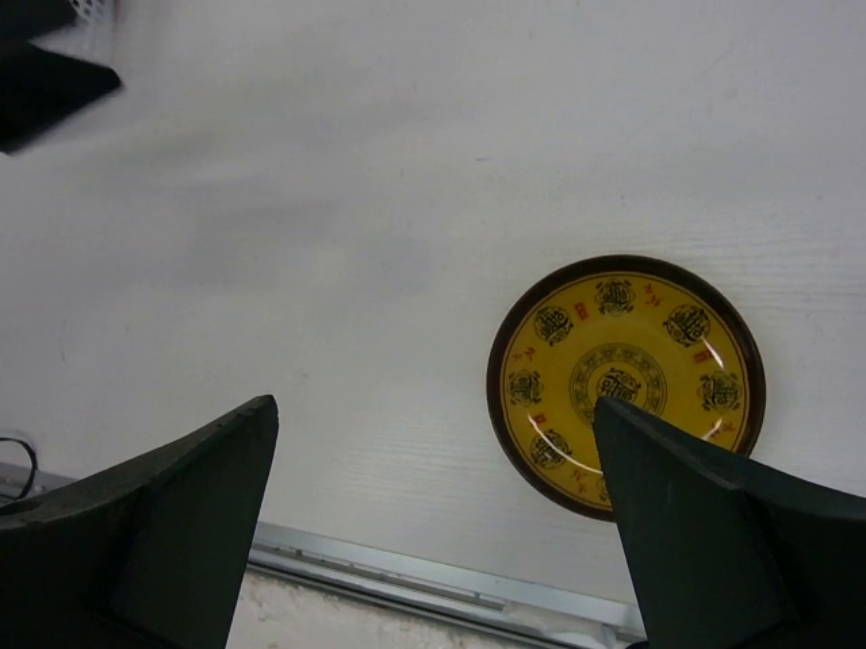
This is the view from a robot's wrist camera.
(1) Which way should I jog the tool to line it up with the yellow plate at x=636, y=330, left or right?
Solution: Pretty sure it's right.
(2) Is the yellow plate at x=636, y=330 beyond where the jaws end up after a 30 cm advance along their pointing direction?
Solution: no
